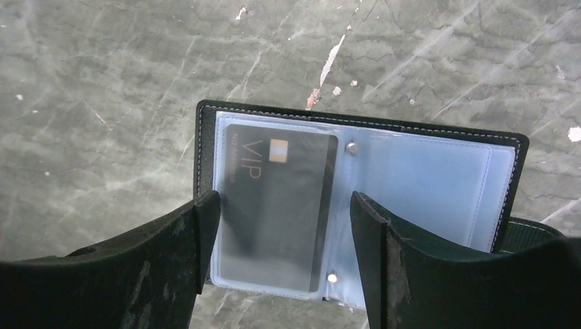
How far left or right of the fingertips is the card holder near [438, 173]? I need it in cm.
right by 7.4 cm

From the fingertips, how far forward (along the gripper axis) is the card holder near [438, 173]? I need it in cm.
around 0.6 cm

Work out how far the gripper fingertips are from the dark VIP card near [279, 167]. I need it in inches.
around 0.7 in

